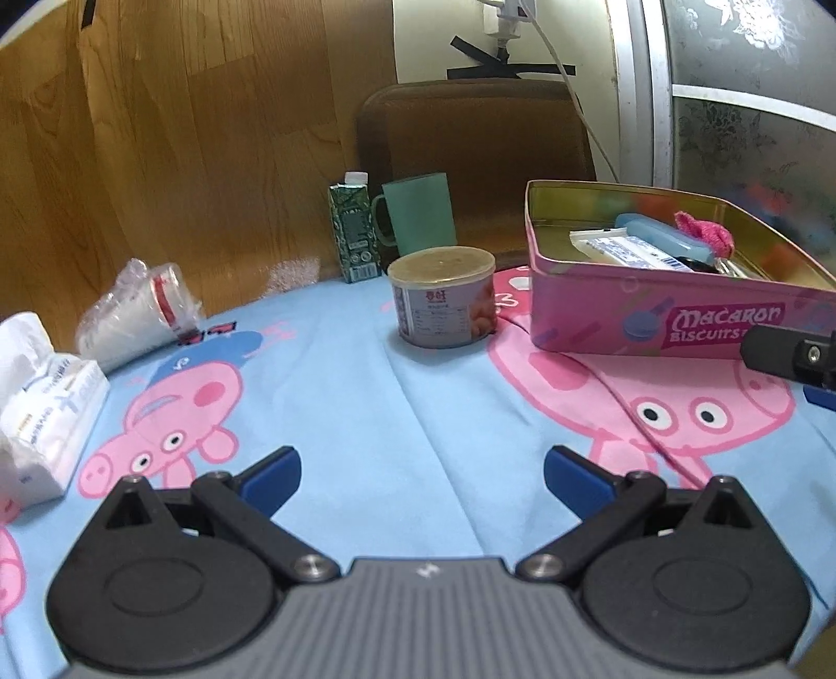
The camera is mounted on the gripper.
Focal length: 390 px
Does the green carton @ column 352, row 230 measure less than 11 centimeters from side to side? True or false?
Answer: true
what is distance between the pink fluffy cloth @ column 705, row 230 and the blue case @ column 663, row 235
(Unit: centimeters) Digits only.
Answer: 5.9
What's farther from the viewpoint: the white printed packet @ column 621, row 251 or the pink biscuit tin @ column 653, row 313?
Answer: white printed packet
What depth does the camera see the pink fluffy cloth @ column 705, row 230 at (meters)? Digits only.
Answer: 0.342
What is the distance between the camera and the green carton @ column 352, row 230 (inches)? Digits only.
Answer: 16.6
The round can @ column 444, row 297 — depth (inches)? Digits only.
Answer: 10.6
